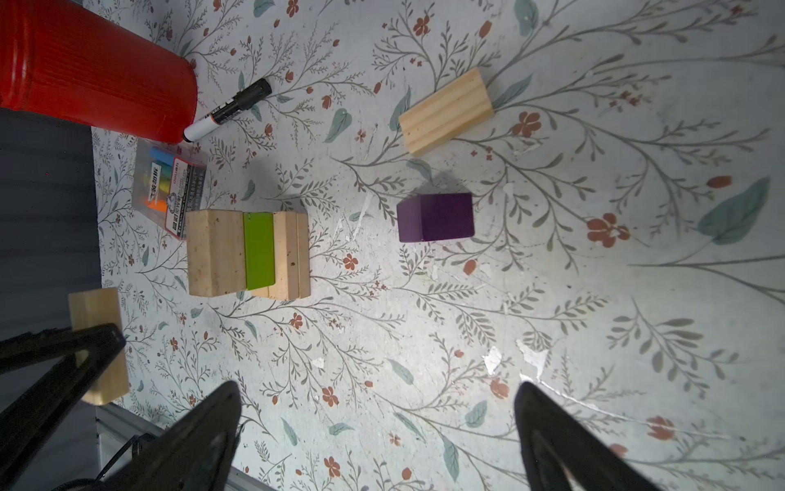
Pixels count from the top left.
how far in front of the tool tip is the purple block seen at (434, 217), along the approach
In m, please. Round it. 0.11 meters
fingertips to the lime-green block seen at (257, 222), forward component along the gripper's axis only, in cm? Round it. 15 centimeters
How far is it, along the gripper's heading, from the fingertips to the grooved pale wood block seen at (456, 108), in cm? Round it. 14 centimeters
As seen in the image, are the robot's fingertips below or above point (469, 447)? Above
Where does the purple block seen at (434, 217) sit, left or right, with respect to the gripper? Right
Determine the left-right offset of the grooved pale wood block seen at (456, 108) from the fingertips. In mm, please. Right: 55 millimeters
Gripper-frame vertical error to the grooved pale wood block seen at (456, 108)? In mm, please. Up: 78 millimeters
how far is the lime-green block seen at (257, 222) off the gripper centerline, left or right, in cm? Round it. Left: 10 centimeters
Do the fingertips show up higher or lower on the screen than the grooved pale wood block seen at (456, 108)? Lower
